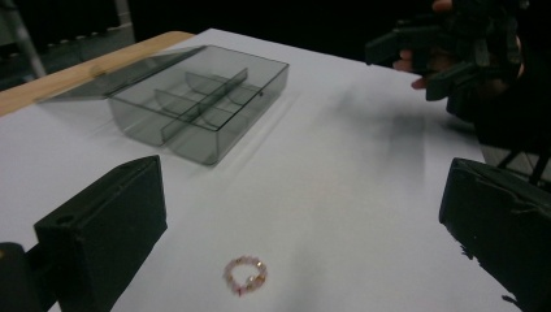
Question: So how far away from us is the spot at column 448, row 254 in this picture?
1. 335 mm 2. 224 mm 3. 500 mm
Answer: 2

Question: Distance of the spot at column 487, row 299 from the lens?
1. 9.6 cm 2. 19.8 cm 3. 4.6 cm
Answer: 2

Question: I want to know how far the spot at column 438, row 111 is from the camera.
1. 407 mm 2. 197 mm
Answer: 1

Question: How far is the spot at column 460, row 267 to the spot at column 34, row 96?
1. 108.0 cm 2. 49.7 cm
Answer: 2

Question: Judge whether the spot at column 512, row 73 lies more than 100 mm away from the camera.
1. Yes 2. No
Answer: 1

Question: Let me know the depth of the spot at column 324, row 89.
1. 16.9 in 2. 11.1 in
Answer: 1

